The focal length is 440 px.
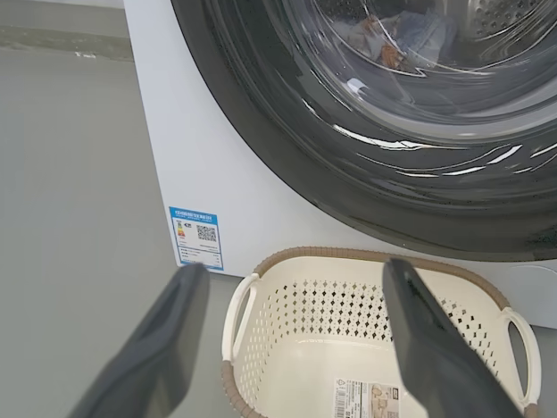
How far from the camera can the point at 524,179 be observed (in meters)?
0.384

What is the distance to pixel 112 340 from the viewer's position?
0.582 meters

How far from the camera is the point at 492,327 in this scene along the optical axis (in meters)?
0.463

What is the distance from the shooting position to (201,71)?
409 millimetres

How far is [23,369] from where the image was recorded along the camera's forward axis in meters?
0.554

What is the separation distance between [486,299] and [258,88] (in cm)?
33.6

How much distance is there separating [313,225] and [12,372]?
0.410m

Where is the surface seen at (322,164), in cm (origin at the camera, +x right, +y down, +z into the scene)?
(4.3, -4.3, 42.9)

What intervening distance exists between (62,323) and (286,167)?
395 mm

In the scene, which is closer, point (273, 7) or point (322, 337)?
point (273, 7)

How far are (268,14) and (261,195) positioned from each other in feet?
0.701

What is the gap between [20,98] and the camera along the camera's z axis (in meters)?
1.092

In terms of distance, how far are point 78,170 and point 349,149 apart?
64.1cm

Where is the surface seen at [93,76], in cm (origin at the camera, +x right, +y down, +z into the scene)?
(-49.0, -35.1, 116.9)

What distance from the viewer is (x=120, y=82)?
3.761ft

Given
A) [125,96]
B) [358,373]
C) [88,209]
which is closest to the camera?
[358,373]

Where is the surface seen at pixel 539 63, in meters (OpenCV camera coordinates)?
(0.235, -0.131, 0.371)

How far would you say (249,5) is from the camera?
0.383 metres

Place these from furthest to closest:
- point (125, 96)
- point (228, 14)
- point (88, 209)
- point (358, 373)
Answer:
point (125, 96)
point (88, 209)
point (358, 373)
point (228, 14)

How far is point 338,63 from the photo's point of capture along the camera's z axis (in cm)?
41.3

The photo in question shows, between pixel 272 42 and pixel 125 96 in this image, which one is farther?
pixel 125 96

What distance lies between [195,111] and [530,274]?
44.3 centimetres

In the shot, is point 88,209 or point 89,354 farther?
point 88,209
